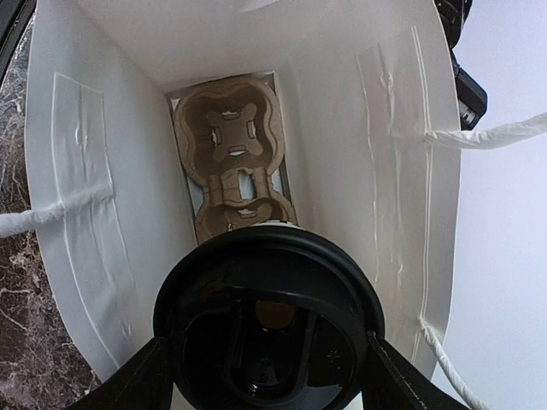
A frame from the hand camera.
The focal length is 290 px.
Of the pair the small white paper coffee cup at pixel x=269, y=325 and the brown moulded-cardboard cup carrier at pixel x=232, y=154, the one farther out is the brown moulded-cardboard cup carrier.
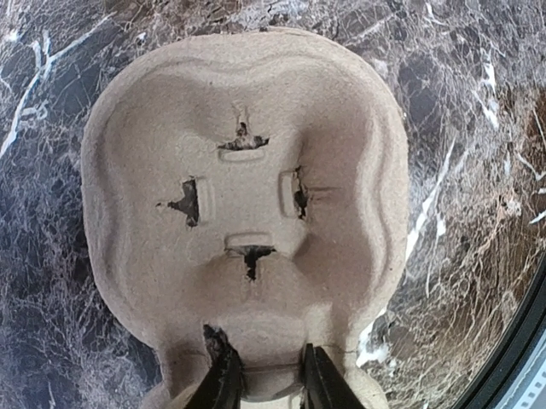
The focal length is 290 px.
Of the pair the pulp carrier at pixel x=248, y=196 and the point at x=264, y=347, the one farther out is the pulp carrier at pixel x=248, y=196.
